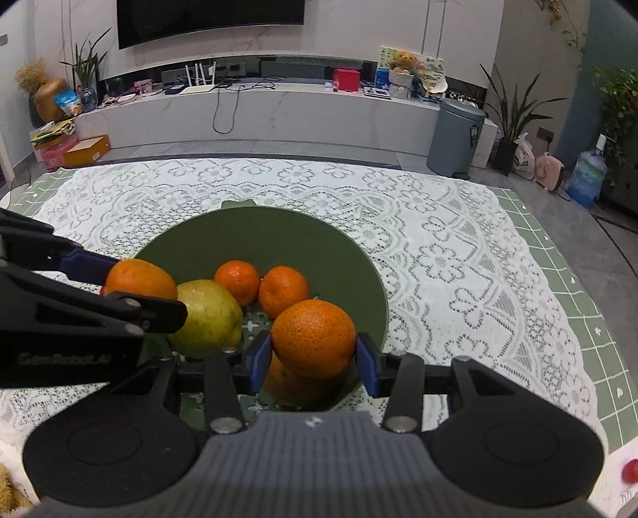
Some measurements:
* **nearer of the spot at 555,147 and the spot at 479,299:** The spot at 479,299
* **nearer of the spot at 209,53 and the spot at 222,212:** The spot at 222,212
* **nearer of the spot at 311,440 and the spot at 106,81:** The spot at 311,440
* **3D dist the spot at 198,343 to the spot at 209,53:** 193.7 cm
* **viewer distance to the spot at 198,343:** 20.4 cm
